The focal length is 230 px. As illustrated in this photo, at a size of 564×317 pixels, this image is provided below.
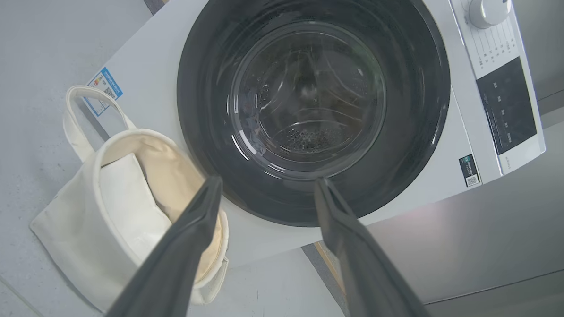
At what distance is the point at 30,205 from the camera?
0.391 m

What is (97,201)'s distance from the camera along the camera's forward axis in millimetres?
288

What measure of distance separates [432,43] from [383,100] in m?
0.108

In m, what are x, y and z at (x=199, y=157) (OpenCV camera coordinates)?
(-0.164, -0.002, 0.455)

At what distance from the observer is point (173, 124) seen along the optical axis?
0.487 metres

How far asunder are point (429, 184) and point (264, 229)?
37.3 cm

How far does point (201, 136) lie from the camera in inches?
17.30

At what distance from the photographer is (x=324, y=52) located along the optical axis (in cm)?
42.7

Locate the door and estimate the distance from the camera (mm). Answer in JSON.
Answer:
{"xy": [201, 87], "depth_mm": 426}

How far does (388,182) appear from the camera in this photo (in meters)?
0.429

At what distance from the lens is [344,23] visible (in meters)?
0.387

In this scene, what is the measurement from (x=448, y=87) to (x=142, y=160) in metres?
0.530

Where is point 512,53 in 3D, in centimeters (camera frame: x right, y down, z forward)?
(39.6, -18.1, 38.8)

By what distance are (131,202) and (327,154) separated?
37.5 cm

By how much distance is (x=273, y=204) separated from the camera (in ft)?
1.621

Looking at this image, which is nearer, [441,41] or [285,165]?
[441,41]
